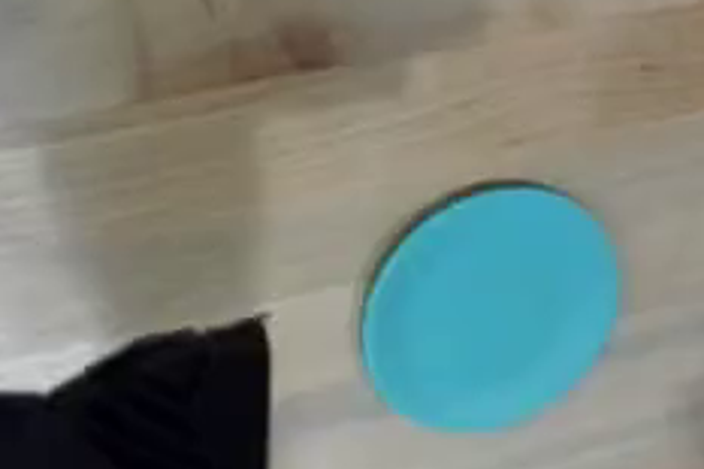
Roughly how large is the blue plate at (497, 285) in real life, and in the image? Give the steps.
True size ≈ 11.4 cm
Edges: (394, 406), (587, 213)
Size in pixels = √((587 − 394)² + (406 − 213)²) = 273 px
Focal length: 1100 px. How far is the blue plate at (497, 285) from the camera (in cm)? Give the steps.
Distance from the camera = focal length × true size ÷ size in pixels = 1100 × 11.4 ÷ 273 = 45.9 cm
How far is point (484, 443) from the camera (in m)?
0.50
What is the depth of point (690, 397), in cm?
52.3
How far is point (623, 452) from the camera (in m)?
0.53
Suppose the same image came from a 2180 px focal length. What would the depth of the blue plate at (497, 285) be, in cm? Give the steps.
Distance from the camera = focal length × true size ÷ size in pixels = 2180 × 11.4 ÷ 273 = 91.0 cm
